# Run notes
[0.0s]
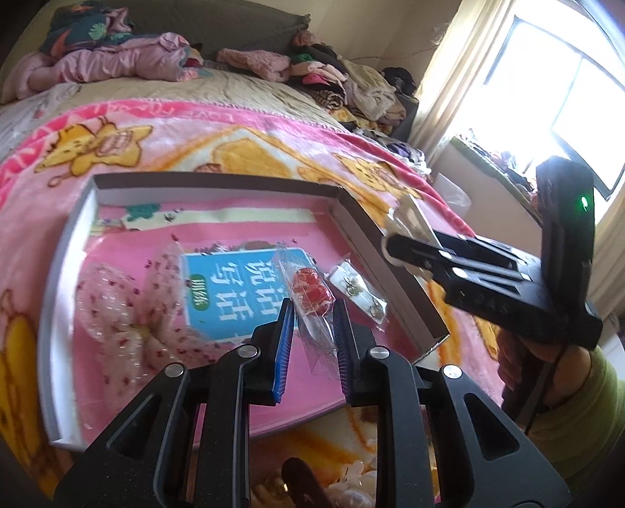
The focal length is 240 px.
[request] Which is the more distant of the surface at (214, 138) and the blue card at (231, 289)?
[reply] the surface at (214, 138)
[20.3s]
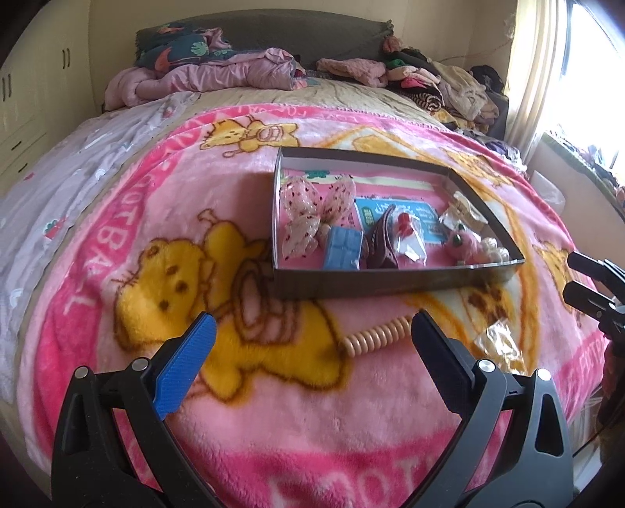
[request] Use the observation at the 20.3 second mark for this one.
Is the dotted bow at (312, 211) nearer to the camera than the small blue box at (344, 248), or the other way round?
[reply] the small blue box
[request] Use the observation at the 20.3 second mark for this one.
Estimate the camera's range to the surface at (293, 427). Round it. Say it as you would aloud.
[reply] thirteen centimetres
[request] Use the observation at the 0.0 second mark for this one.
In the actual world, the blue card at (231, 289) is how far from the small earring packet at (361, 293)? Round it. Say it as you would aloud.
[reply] eleven centimetres
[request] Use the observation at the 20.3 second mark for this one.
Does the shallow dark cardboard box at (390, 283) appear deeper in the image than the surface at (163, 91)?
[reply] nope
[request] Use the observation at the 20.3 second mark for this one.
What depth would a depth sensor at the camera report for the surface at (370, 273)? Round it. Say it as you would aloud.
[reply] eighteen centimetres
